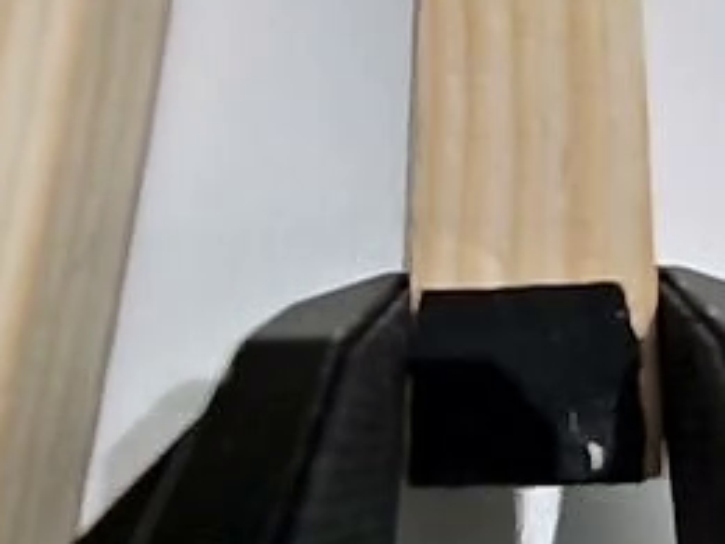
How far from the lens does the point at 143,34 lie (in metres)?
0.111

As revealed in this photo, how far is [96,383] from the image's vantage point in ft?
0.349

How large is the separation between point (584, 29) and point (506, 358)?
4.1cm

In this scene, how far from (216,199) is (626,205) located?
50 millimetres

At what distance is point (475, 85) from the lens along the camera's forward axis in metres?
0.101

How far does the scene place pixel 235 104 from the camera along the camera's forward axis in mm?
113

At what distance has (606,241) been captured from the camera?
0.302 feet

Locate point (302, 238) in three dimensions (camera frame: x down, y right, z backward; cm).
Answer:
(-0.4, -0.7, -10.7)

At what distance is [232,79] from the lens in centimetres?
11.4

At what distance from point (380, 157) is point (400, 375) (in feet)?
0.102

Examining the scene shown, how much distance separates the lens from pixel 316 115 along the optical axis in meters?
0.111

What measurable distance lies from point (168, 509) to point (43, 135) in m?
0.045

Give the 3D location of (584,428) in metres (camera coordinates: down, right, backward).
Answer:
(0.017, 0.023, -0.087)

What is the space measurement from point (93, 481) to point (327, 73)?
5.6cm

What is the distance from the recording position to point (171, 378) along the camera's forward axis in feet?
0.350

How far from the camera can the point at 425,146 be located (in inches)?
4.01

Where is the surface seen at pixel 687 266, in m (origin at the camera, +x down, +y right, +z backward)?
(-0.001, 0.039, -0.098)
